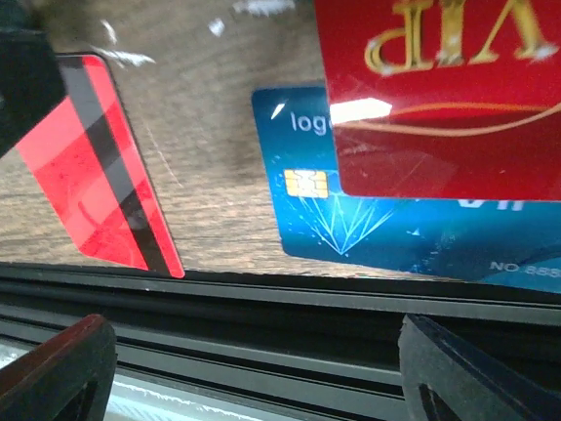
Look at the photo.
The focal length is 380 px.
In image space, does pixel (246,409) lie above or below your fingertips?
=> Pixel (246,409) appears below the fingertips in the picture.
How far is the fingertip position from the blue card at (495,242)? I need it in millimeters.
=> The gap is 61 mm.
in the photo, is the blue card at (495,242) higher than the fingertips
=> Yes.
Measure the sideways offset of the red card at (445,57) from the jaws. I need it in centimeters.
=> Just about 3.3 cm to the right.
